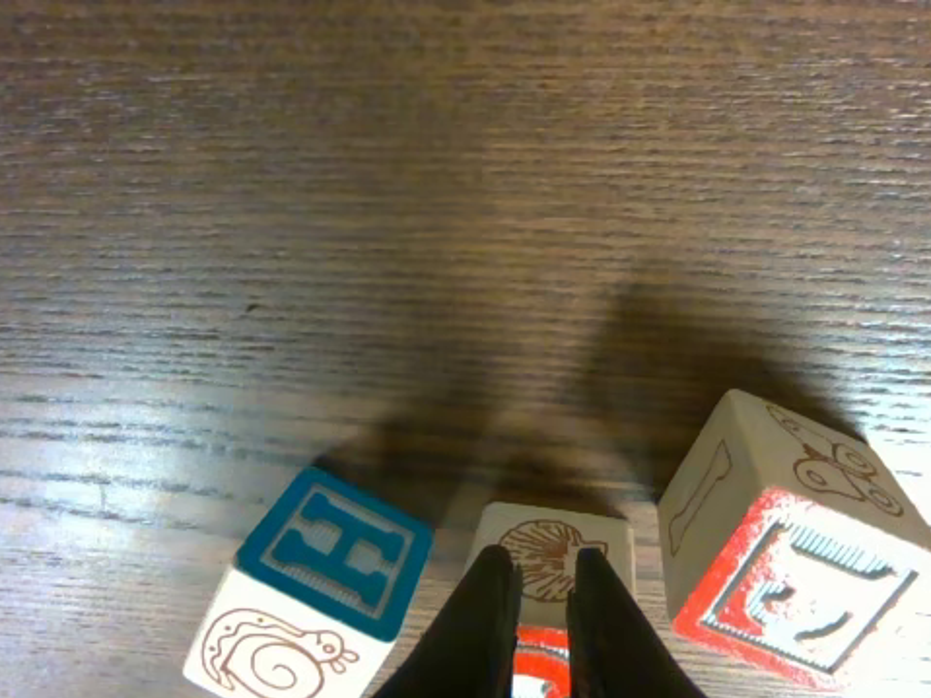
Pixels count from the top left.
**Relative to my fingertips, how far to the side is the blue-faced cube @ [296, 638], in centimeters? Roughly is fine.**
4 centimeters to the left, more or less.

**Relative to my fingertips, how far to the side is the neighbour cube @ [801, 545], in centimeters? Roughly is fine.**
4 centimeters to the right, more or less.

